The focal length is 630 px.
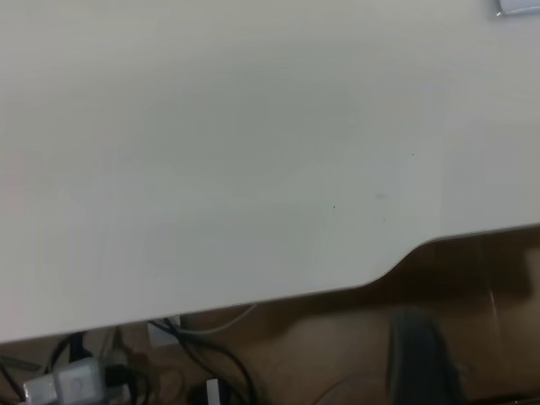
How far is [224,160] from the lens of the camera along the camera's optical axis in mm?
461

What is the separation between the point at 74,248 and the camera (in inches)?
17.70

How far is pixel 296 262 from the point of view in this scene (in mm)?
443

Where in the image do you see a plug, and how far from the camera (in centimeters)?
(72, 384), 109.2 centimeters

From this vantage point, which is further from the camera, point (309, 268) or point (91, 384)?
point (91, 384)

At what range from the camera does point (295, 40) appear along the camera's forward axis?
0.480 metres

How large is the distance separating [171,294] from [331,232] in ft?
0.393

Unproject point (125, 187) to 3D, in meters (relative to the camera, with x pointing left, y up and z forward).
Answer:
(0.104, 0.011, 0.459)

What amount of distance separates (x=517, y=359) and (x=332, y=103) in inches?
35.26

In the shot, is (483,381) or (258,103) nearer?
(258,103)

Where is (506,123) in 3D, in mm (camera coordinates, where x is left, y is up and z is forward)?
(-174, 59, 462)

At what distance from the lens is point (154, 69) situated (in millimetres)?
477

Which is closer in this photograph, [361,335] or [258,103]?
[258,103]

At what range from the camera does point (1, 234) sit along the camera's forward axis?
1.486 ft

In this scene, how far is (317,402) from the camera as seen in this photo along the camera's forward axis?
3.807 ft

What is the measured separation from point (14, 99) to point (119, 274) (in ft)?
0.500

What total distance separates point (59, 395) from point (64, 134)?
75.6cm

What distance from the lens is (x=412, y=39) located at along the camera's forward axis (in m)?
0.478
